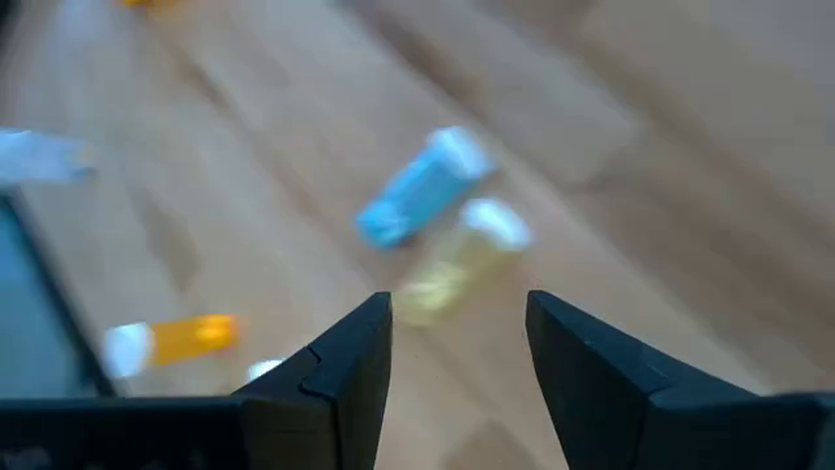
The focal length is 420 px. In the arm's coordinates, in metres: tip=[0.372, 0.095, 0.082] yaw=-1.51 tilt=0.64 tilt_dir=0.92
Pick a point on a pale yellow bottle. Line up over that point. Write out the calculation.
Pale yellow bottle: pixel (491, 236)
Spot straight below the gripper: (549, 283)
Offset right in the image ~ -0.020 m
Offset up in the image ~ 0.020 m
Image right, in the arm's axes = (cos(yaw), sin(yaw)) = (cos(-1.51), sin(-1.51)) = (0.061, -0.998)
Image up, in the arm's axes = (-sin(yaw), cos(yaw)) = (0.998, 0.061)
Move = offset right * image right + offset up * image up = -0.020 * (0.061, -0.998) + 0.020 * (0.998, 0.061) = (0.019, 0.021) m
New position = tip + move = (0.372, 0.095) + (0.019, 0.021) = (0.391, 0.116) m
Distance to move = sqrt(0.019**2 + 0.021**2) = 0.028 m
Lined up already (within 0.02 m)? 0.028 >= 0.02, so no
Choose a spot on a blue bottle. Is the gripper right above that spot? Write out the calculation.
Blue bottle: pixel (450, 165)
Spot straight below the gripper: (549, 283)
Offset right in the image ~ -0.038 m
Offset up in the image ~ 0.052 m
Image right, in the arm's axes = (cos(yaw), sin(yaw)) = (cos(-1.51), sin(-1.51)) = (0.061, -0.998)
Image up, in the arm's axes = (-sin(yaw), cos(yaw)) = (0.998, 0.061)
Move = offset right * image right + offset up * image up = -0.038 * (0.061, -0.998) + 0.052 * (0.998, 0.061) = (0.050, 0.041) m
New position = tip + move = (0.372, 0.095) + (0.050, 0.041) = (0.422, 0.136) m
Distance to move = sqrt(0.050**2 + 0.041**2) = 0.065 m
Lined up (within 0.02 m)? 0.065 >= 0.02, so no
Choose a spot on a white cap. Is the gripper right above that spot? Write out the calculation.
White cap: pixel (128, 338)
Spot straight below the gripper: (549, 283)
Offset right in the image ~ -0.193 m
Offset up in the image ~ -0.030 m
Image right, in the arm's axes = (cos(yaw), sin(yaw)) = (cos(-1.51), sin(-1.51)) = (0.061, -0.998)
Image up, in the arm's axes = (-sin(yaw), cos(yaw)) = (0.998, 0.061)
Move = offset right * image right + offset up * image up = -0.193 * (0.061, -0.998) + (-0.030) * (0.998, 0.061) = (-0.042, 0.191) m
New position = tip + move = (0.372, 0.095) + (-0.042, 0.191) = (0.330, 0.286) m
Distance to move = sqrt((-0.042)**2 + 0.191**2) = 0.196 m
Lined up (within 0.02 m)? 0.196 >= 0.02, so no
